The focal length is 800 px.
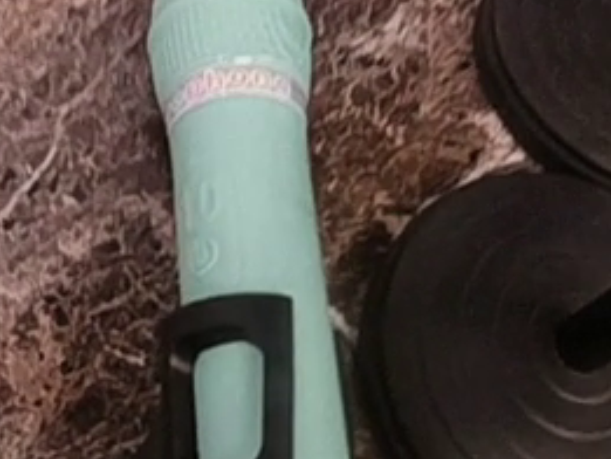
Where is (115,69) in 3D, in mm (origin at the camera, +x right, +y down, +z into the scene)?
(-58, -49, 239)

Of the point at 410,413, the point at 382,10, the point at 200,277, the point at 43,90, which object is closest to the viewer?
the point at 200,277

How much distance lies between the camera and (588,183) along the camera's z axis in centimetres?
23.2

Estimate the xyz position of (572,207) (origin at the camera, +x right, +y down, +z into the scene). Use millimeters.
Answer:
(78, -7, 226)

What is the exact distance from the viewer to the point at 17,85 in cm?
23.1

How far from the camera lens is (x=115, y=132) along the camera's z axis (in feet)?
0.755

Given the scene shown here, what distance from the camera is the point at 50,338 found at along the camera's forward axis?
0.203 meters

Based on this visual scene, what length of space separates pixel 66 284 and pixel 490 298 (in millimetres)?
113

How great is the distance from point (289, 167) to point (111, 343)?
0.219 ft

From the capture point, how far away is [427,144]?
24.5 cm

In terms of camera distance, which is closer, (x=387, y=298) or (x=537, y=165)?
(x=387, y=298)

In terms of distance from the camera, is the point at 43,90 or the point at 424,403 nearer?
the point at 424,403

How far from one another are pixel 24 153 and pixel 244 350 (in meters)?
0.105

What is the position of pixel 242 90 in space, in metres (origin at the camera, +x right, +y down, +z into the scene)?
(-0.015, -0.034, 0.192)

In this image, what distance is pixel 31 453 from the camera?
0.191 m

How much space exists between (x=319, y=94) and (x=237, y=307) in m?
0.104

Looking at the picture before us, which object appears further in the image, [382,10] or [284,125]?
[382,10]

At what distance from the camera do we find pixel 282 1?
0.680 ft

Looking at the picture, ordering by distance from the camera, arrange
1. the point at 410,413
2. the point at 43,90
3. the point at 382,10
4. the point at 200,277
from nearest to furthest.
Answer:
1. the point at 200,277
2. the point at 410,413
3. the point at 43,90
4. the point at 382,10

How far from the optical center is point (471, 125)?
0.251 m

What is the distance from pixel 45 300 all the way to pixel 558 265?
139mm

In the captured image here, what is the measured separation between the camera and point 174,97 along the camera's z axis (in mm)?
198

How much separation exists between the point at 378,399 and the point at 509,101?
0.349 ft
